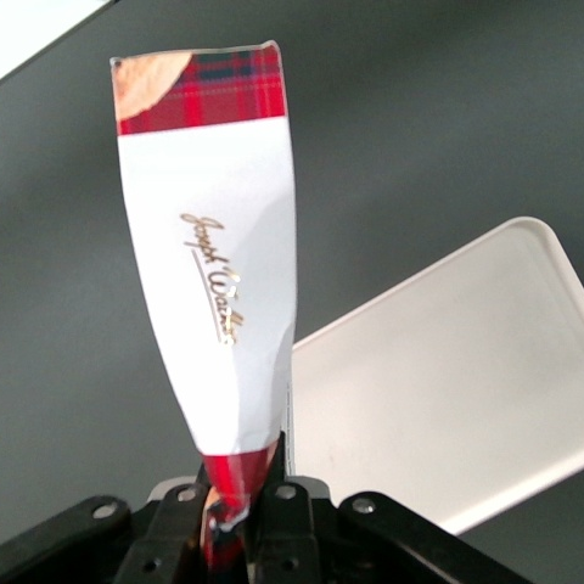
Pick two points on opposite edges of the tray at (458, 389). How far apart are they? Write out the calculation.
True size ≈ 25.2 cm
Opposite edges: (393, 288), (508, 507)
Apparent size = √((508 - 393)² + (507 - 288)²) = 247 px
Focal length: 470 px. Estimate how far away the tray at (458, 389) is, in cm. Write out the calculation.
Distance = focal length × true size / apparent size = 470 × 25.2 / 247 = 48.0 cm
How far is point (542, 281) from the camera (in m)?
0.451
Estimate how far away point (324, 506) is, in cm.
11.6
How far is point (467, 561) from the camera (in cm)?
8.9
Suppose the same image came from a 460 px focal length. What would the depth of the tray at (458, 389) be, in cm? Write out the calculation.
Distance = focal length × true size / apparent size = 460 × 25.2 / 247 = 46.9 cm
